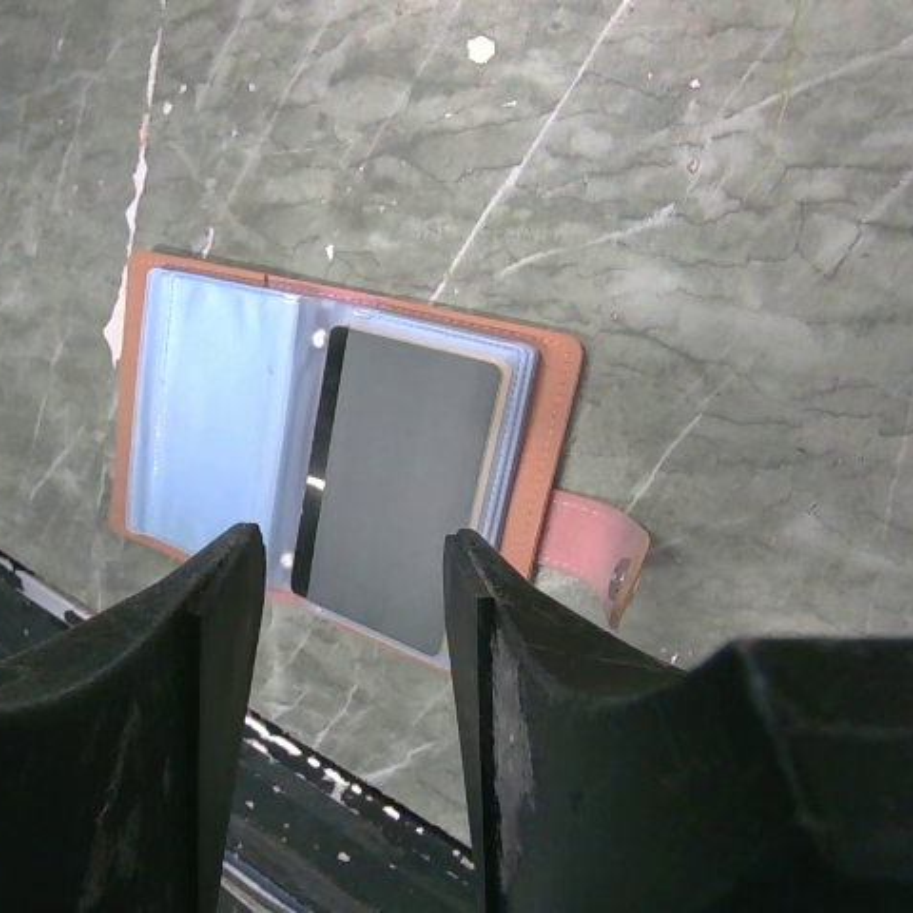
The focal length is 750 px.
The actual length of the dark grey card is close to 8.5 centimeters.
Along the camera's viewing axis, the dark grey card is 20.8 centimeters out.
